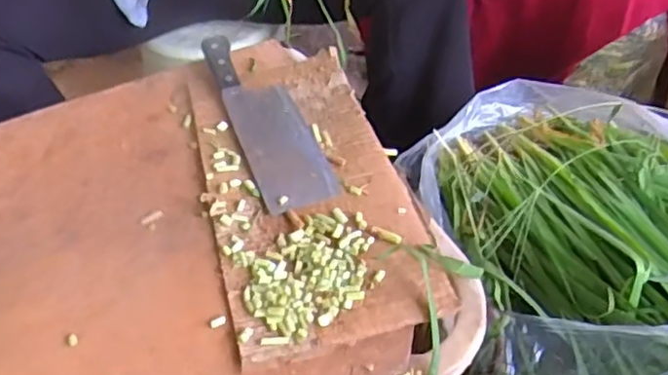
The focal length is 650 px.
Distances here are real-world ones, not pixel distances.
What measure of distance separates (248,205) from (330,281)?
115mm

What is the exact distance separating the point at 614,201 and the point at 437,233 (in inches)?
7.07

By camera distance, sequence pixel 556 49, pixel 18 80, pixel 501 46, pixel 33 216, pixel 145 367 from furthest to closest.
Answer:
pixel 501 46 > pixel 556 49 > pixel 18 80 > pixel 33 216 > pixel 145 367

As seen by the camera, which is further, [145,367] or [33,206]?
[33,206]

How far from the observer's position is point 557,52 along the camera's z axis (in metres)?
0.924

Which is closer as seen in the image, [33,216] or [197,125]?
[33,216]

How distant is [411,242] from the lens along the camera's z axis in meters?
0.553

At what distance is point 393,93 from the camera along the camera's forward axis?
0.879 metres

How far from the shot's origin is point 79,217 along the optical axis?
60.1 centimetres

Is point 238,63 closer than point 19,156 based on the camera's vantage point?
No

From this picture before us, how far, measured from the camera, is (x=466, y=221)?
2.113 feet

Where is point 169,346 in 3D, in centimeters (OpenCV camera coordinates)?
(-12.5, 12.1, 50.0)

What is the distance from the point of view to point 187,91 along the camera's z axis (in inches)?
27.87

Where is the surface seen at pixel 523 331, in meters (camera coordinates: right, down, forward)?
(0.160, 0.122, 0.554)

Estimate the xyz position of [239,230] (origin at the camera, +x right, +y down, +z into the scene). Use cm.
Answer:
(-8.3, 3.7, 57.0)

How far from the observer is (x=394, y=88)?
87.3 centimetres

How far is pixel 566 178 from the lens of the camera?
64.2 centimetres

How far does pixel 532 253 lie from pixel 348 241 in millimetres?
176

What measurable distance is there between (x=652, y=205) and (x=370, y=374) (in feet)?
1.071

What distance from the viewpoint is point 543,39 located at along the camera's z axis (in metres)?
0.931

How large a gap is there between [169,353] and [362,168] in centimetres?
23.8

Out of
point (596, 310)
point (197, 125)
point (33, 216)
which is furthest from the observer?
point (197, 125)
